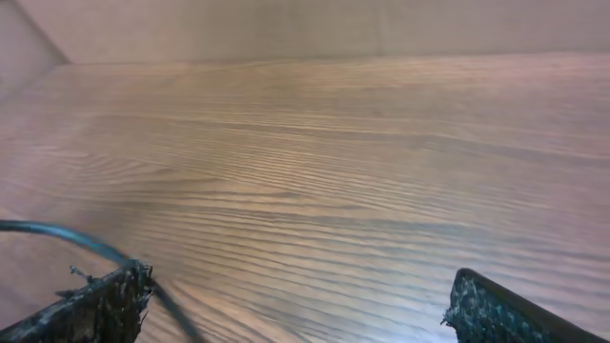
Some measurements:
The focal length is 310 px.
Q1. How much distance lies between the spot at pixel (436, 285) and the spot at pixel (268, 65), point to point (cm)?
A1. about 41.8 cm

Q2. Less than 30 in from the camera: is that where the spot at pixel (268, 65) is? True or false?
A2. true

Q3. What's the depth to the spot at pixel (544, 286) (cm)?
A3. about 21.1 cm

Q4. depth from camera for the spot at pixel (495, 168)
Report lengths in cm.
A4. about 28.0 cm

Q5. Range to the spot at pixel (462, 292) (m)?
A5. about 0.090 m

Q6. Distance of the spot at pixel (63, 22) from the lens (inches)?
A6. about 26.9 in

